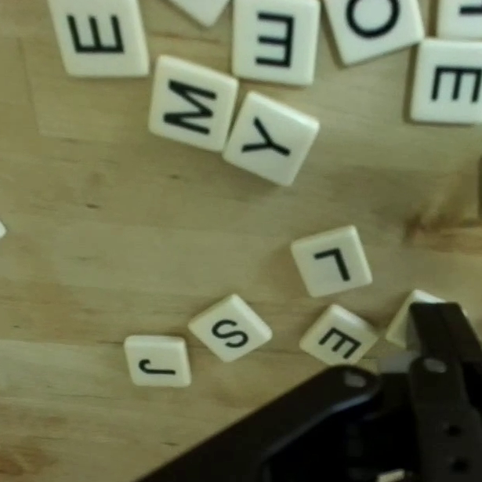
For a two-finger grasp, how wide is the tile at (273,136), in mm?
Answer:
roughly 19 mm
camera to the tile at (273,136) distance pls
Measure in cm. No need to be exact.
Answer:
roughly 14 cm
